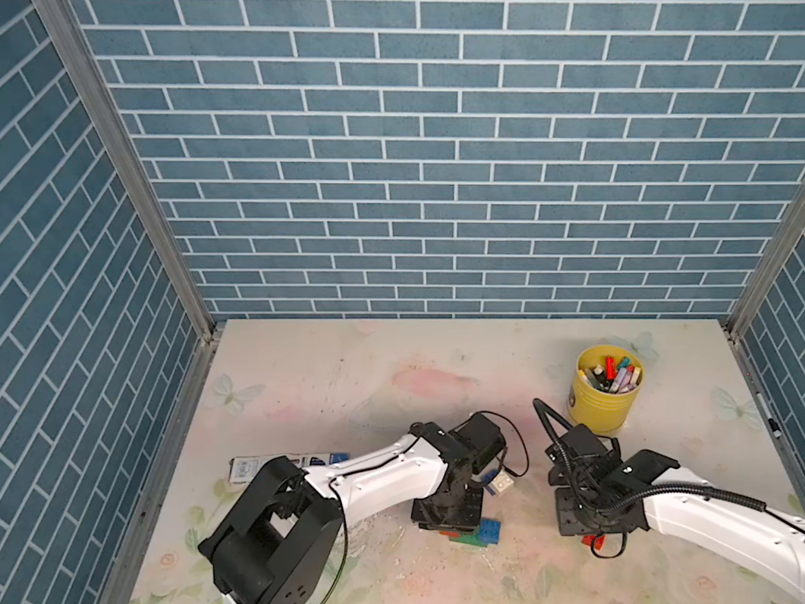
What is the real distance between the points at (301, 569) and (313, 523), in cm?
4.0
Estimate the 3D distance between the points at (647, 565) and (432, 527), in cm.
36.1
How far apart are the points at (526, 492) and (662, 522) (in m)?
0.399
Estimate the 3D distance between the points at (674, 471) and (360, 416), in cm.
62.8
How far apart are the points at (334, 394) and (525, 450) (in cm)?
46.1
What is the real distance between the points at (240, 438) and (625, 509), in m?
0.739
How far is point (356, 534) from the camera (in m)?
0.928
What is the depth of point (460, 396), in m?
1.113
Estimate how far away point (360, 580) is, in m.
0.881
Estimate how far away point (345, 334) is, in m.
1.226
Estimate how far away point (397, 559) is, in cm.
89.9
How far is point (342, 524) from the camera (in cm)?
49.2
